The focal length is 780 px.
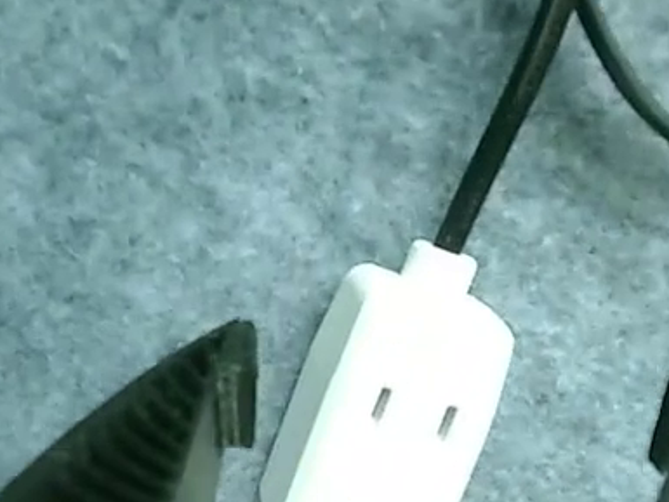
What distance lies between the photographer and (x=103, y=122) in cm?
13.0

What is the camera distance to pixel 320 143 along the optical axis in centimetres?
13.5

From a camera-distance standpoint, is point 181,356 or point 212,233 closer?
point 181,356

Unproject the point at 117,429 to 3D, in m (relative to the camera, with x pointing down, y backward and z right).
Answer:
(0.021, -0.094, -0.026)

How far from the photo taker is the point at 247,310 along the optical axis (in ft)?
0.461

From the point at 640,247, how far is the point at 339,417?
65 millimetres

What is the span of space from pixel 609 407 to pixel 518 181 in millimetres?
49

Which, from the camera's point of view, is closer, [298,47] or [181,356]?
[181,356]

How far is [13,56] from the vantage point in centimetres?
12.5

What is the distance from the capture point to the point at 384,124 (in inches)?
5.35

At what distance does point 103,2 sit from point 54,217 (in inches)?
1.46

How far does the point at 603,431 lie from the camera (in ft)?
0.514

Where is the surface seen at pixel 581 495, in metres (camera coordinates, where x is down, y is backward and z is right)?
(0.048, -0.159, 0.048)

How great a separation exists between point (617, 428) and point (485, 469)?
2.7cm

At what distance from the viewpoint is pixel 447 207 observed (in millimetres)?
141

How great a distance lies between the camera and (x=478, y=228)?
0.469 feet

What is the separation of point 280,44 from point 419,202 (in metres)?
0.037

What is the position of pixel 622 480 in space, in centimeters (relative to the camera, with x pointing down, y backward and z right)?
(4.5, -16.0, 5.7)

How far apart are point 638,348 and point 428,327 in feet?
0.162

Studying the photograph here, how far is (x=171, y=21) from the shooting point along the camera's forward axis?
12.7cm
